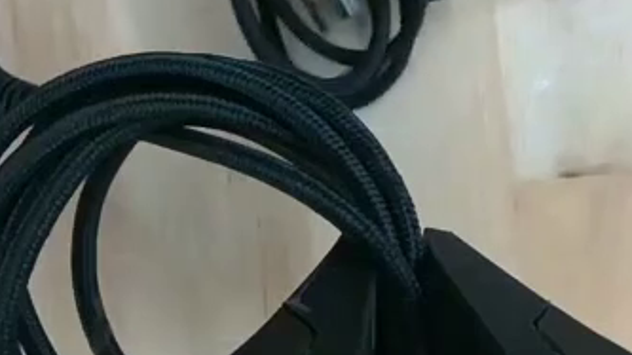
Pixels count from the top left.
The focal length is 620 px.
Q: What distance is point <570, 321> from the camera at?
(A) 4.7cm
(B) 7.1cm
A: B
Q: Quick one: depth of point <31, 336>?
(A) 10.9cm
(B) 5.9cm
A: A
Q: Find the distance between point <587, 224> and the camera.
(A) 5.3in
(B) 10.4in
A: A
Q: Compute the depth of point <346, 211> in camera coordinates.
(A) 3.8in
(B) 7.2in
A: A
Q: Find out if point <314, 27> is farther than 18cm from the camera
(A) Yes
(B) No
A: B
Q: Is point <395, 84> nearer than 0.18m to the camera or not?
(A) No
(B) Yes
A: B
